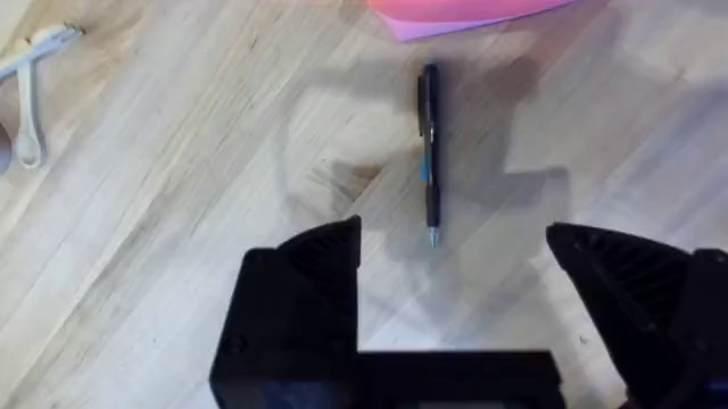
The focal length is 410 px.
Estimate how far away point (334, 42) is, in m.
0.331
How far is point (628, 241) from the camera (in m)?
0.169
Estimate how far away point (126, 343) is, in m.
0.398
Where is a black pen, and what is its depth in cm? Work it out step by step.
Position in the image: (429, 153)
Opposite edges: (428, 64), (428, 228)
Apparent size = 228 - 64 = 164 px
Actual size ≈ 12.9 cm
Depth = focal length · actual size / apparent size = 410 · 12.9 / 164 = 32.2 cm
